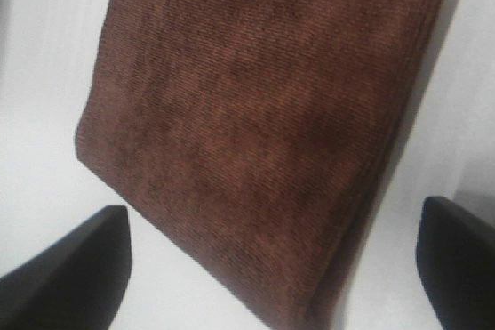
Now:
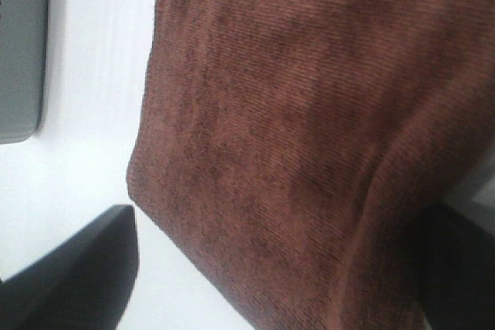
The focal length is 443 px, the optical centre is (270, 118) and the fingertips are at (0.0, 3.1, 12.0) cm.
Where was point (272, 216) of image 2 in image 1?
[215, 159]
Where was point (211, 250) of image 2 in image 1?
[157, 197]
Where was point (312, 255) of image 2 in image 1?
[249, 187]
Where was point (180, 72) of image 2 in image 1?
[135, 35]
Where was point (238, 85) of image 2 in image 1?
[191, 46]
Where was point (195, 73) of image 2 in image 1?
[150, 36]
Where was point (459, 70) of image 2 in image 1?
[377, 24]
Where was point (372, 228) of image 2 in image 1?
[304, 158]
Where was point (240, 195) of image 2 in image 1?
[187, 144]
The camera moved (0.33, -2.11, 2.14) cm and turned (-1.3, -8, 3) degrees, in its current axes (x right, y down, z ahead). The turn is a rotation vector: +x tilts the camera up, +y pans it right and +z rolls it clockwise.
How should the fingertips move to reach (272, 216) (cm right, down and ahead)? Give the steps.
Match in image 1: (215, 159)
Lens distortion: small
Without the rotation = (215, 159) rotated by (1.3, 8, -3) degrees = (279, 150)
Shift in y = 150 - 216 = -66 px
Pixels from centre = 150 - 118 = 32 px
Depth = (focal length × move down - pixels from centre × move ahead) / shift = (443 × (-2.11) - 32 × 2.14) / (-66) = (-934.73 - 68.48) / (-66) = -1003.21 / (-66) = 15.2 cm
Right of the camera = (x - centre x) × depth / focal length = (272 - 270) × 15.2 / 443 = 0.1 cm
Down from the camera = (y - centre y) × depth / focal length = (216 - 118) × 15.2 / 443 = 3.4 cm
Offset = (right, down, depth) - fingertips = (0.1, 3.4, 15.2) - (0.0, 3.1, 12.0) = (0.1, 0.3, 3.2) cm
If I closed now, would that point be between the fingertips? no
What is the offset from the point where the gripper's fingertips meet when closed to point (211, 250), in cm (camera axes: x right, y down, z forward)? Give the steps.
Match in image 1: (157, 197)
Lens distortion: small
Without the rotation = (157, 197) rotated by (1.3, 8, -3) degrees = (225, 189)
Shift in y = 189 - 250 = -61 px
Pixels from centre = 189 - 118 = 71 px
Depth = (focal length × move down - pixels from centre × move ahead) / shift = (443 × (-2.11) - 71 × 2.14) / (-61) = (-934.73 - 151.94) / (-61) = -1086.67 / (-61) = 17.8 cm
Right of the camera = (x - centre x) × depth / focal length = (211 - 270) × 17.8 / 443 = -2.4 cm
Down from the camera = (y - centre y) × depth / focal length = (250 - 118) × 17.8 / 443 = 5.3 cm
Offset = (right, down, depth) - fingertips = (-2.4, 5.3, 17.8) - (0.0, 3.1, 12.0) = (-2.4, 2.2, 5.8) cm
If I closed now, would that point be between the fingertips? no
